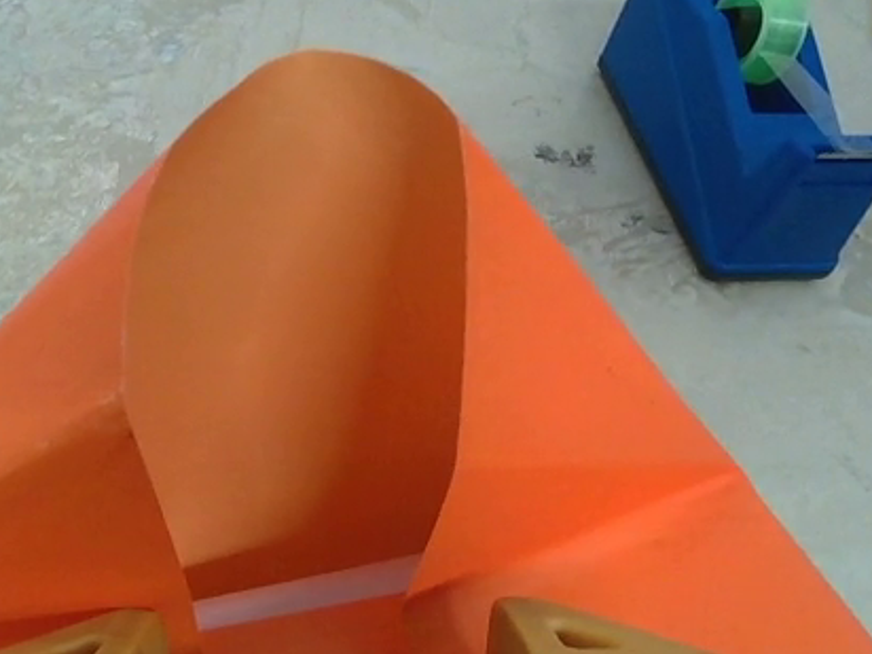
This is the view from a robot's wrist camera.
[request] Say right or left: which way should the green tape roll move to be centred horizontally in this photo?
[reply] left
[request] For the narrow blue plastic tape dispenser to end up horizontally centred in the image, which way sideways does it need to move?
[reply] left
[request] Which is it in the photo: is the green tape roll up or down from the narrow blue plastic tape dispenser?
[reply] up
